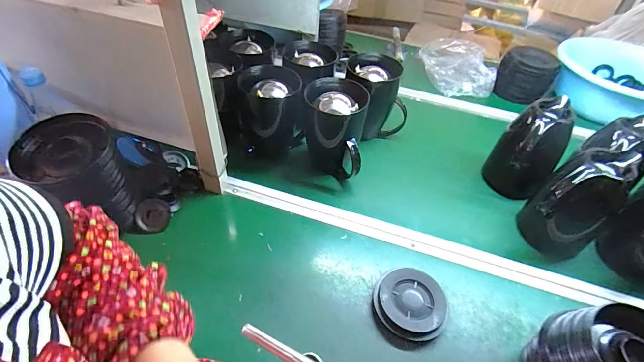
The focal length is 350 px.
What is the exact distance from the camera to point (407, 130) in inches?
36.71

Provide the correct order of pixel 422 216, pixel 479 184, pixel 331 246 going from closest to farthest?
1. pixel 331 246
2. pixel 422 216
3. pixel 479 184

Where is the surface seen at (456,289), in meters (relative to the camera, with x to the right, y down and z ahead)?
(0.236, 0.190, 0.609)

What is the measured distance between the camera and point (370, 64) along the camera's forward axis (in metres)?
0.815

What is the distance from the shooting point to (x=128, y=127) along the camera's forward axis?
2.408 ft

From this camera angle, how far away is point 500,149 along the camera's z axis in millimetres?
791

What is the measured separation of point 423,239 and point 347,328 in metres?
0.235

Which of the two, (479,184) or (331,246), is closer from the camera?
(331,246)

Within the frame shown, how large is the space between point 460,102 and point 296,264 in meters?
0.748

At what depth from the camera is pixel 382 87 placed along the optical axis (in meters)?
0.776

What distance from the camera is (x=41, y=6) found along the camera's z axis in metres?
0.575

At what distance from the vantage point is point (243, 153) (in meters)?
0.829

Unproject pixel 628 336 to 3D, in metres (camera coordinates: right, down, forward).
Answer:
(0.377, 0.191, 0.426)

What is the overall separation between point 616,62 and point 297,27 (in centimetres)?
106.6

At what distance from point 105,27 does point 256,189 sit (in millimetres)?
388

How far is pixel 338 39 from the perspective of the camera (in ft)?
3.661

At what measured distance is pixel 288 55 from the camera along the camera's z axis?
2.722 feet

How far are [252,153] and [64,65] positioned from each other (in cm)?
39.2

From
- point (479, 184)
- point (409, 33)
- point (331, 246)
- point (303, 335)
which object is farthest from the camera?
point (409, 33)

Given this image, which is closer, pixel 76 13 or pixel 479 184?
pixel 76 13

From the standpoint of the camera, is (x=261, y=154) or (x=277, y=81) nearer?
(x=277, y=81)

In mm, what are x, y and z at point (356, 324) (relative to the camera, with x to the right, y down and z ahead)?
(56, 234, 564)

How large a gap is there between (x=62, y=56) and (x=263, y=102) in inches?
14.57
